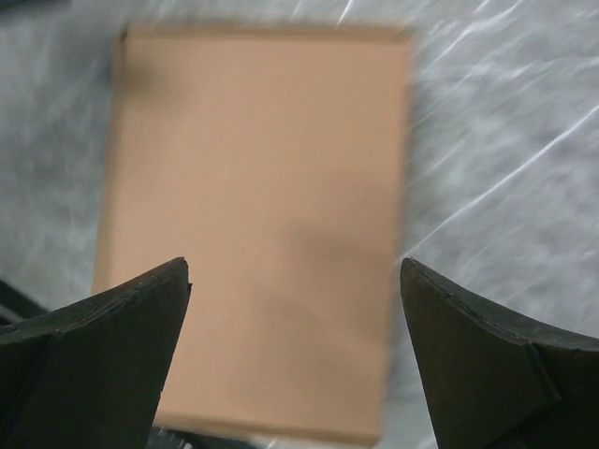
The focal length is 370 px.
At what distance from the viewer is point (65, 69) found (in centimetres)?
31.4

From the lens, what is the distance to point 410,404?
0.941 feet

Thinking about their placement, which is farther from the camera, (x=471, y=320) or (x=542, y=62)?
(x=542, y=62)

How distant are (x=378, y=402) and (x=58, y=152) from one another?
0.32 metres

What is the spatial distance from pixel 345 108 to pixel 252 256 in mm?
108

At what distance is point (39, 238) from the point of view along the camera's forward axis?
31.8cm

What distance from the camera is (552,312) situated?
276 millimetres

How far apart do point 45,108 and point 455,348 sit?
1.213ft

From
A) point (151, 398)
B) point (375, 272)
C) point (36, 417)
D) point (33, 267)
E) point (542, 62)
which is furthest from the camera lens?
point (33, 267)

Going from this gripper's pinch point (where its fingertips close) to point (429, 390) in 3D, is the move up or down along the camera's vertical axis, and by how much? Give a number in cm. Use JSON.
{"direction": "down", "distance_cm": 3.5}

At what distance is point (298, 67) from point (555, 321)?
0.862 feet

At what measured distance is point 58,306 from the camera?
0.32 m

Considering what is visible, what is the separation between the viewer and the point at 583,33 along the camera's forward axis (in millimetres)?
272

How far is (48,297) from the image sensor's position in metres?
0.32

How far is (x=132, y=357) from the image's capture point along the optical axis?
4.02 inches

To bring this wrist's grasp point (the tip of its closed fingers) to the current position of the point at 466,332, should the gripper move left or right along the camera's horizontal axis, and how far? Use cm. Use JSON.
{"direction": "right", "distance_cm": 4.4}

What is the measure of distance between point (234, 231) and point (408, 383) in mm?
183

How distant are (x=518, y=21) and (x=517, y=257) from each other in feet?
0.59

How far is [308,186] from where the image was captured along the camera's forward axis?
225mm

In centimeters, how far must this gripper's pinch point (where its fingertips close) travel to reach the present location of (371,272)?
8.6

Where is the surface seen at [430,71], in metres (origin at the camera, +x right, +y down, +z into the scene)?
(0.096, -0.117, 0.283)

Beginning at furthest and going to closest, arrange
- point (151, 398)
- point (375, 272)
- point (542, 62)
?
point (542, 62)
point (375, 272)
point (151, 398)

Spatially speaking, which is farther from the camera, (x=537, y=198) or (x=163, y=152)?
(x=537, y=198)

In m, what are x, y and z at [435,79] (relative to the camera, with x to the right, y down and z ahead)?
(0.100, -0.111, 0.283)

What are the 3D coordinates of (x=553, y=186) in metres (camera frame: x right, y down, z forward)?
(0.186, -0.027, 0.275)

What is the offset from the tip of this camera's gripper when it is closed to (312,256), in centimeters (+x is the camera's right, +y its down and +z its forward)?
(0.9, 0.2, 7.6)

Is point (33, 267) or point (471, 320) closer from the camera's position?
point (471, 320)
